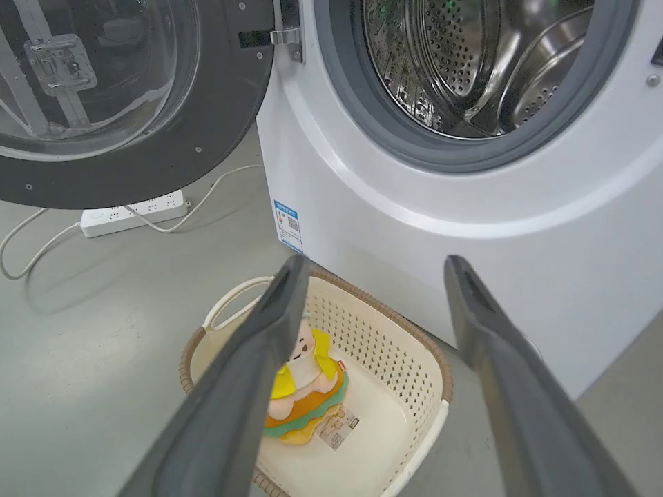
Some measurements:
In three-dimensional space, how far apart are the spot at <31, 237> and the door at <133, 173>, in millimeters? 617 millimeters
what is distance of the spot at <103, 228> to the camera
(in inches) 34.0 inches
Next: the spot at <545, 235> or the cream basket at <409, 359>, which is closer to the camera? The spot at <545, 235>
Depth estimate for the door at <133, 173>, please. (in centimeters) 47.3 centimeters
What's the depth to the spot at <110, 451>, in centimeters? 48.9 centimeters
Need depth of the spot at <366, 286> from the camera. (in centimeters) 61.8 centimeters
